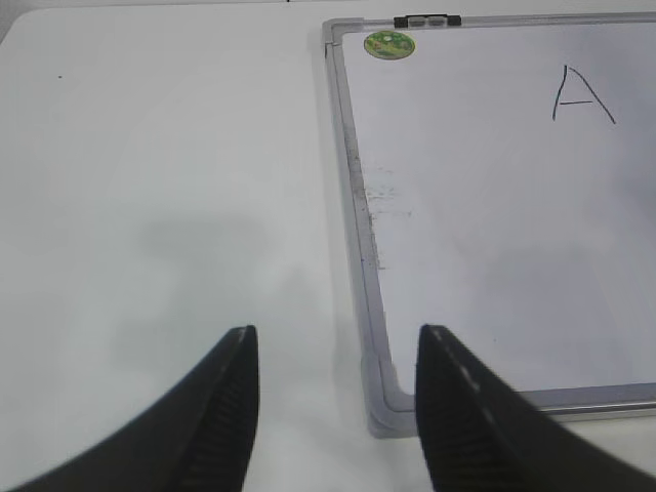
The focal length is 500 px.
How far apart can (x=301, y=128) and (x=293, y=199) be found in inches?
3.43

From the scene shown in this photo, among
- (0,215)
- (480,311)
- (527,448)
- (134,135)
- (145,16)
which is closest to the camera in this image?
(527,448)

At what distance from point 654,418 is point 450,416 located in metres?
0.285

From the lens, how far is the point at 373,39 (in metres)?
0.538

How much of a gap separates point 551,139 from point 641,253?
0.413ft

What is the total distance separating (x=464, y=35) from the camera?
546 mm

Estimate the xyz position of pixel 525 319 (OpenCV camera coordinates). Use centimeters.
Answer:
(13.1, 6.0, 33.5)

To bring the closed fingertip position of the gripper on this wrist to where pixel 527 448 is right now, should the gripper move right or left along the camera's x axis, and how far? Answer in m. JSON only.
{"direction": "right", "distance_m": 0.025}

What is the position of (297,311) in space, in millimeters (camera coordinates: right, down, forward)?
(-21, 57, 347)

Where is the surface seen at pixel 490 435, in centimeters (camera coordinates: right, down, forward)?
(2.4, 3.0, 7.4)

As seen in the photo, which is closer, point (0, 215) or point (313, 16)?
point (0, 215)

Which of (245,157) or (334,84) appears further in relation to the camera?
(334,84)

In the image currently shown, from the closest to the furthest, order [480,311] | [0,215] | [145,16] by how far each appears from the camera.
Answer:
[480,311] → [0,215] → [145,16]

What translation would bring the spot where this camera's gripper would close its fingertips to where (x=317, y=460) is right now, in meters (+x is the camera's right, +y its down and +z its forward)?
(-0.009, 0.096, 0.168)

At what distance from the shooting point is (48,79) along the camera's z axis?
50.3 centimetres

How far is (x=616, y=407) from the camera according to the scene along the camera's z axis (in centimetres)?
29.8

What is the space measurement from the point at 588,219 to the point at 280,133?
266 mm

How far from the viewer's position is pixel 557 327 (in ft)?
1.089

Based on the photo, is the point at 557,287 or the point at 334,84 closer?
the point at 557,287

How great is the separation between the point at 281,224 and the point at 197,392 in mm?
309

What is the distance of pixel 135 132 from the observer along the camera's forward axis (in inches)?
18.00

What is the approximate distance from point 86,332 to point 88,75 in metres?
0.293

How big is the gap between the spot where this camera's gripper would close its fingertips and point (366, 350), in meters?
0.205

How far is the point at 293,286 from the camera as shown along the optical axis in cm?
35.9

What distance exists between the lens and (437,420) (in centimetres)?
10.1

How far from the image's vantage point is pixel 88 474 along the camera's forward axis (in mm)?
64

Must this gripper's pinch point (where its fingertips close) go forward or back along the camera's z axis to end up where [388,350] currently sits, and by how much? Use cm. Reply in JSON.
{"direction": "forward", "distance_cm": 19.9}
